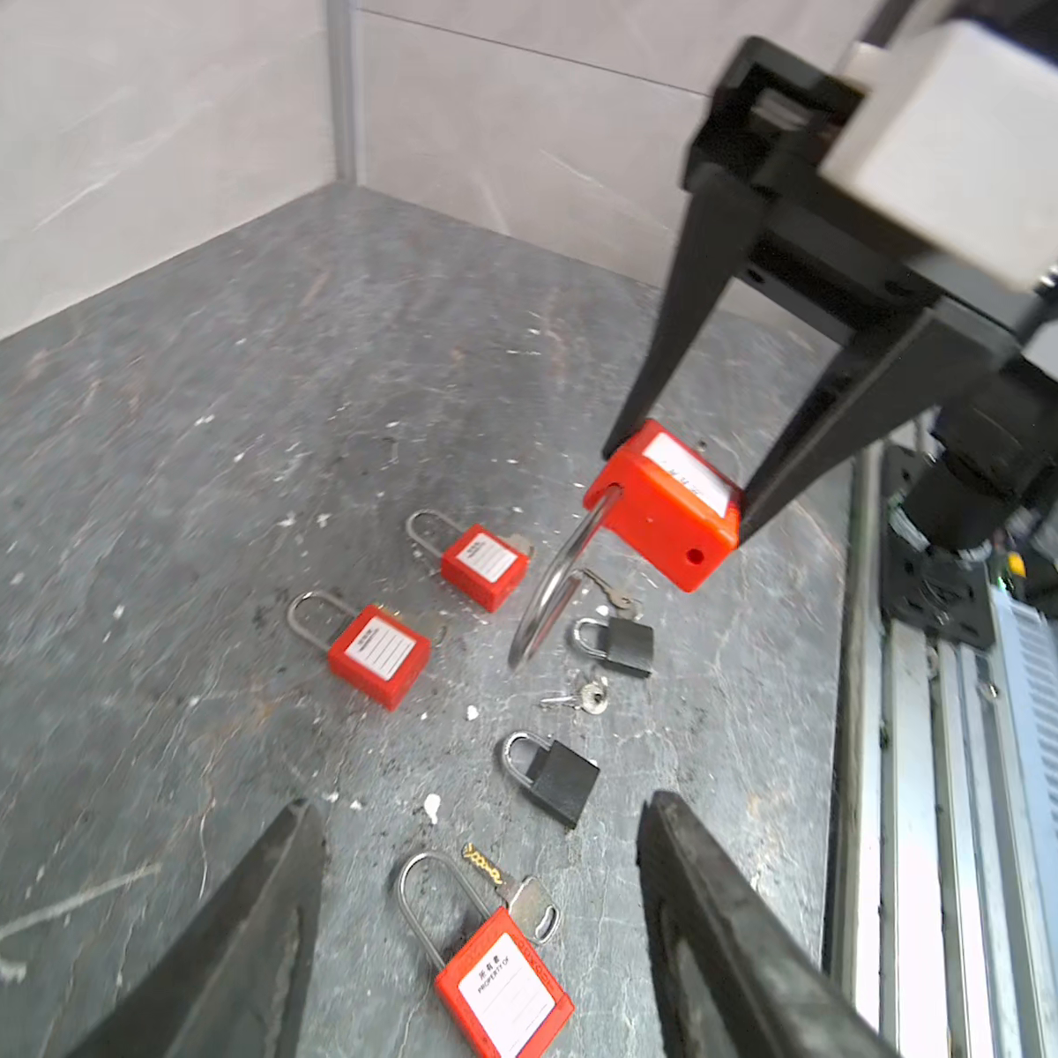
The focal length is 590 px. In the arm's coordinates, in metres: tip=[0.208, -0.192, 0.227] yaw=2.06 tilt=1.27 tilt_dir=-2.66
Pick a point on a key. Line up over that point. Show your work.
Key: at (532, 912)
Spot straight below the gripper: (448, 1040)
Error right in the image ≈ 0.037 m
Error up in the image ≈ 0.042 m
Image right, in the arm's axes = (cos(yaw), sin(yaw)) = (cos(2.06), sin(2.06)) = (-0.470, 0.883)
Image up, in the arm's axes = (-sin(yaw), cos(yaw)) = (-0.883, -0.470)
Move = error right * image right + error up * image up = 0.037 * (-0.470, 0.883) + 0.042 * (-0.883, -0.470) = (-0.054, 0.013) m
Goal = tip + move = (0.208, -0.192) + (-0.054, 0.013) = (0.154, -0.179) m
Distance to move = sqrt((-0.054)^2 + 0.013^2) = 0.056 m
Lined up already (within 0.02 m)? 0.056 >= 0.02, so no
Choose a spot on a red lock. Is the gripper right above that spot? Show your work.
Red lock: at (674, 512)
Spot straight below the gripper: (448, 1040)
Error right in the image ≈ 0.052 m
Error up in the image ≈ 0.079 m
Image right, in the arm's axes = (cos(yaw), sin(yaw)) = (cos(2.06), sin(2.06)) = (-0.470, 0.883)
Image up, in the arm's axes = (-sin(yaw), cos(yaw)) = (-0.883, -0.470)
Move = error right * image right + error up * image up = 0.052 * (-0.470, 0.883) + 0.079 * (-0.883, -0.470) = (-0.094, 0.009) m
Goal = tip + move = (0.208, -0.192) + (-0.094, 0.009) = (0.114, -0.183) m
Distance to move = sqrt((-0.094)^2 + 0.009^2) = 0.094 m
Lined up (within 0.02 m)? 0.094 >= 0.02, so no
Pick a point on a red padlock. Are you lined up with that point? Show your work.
Red padlock: at (486, 567)
Spot straight below the gripper: (448, 1040)
Error right in the image ≈ 0.016 m
Error up in the image ≈ 0.217 m
Image right, in the arm's axes = (cos(yaw), sin(yaw)) = (cos(2.06), sin(2.06)) = (-0.470, 0.883)
Image up, in the arm's axes = (-sin(yaw), cos(yaw)) = (-0.883, -0.470)
Move = error right * image right + error up * image up = 0.016 * (-0.470, 0.883) + 0.217 * (-0.883, -0.470) = (-0.199, -0.088) m
Goal = tip + move = (0.208, -0.192) + (-0.199, -0.088) = (0.009, -0.280) m
Distance to move = sqrt((-0.199)^2 + (-0.088)^2) = 0.218 m
Lined up (within 0.02 m)? 0.218 >= 0.02, so no
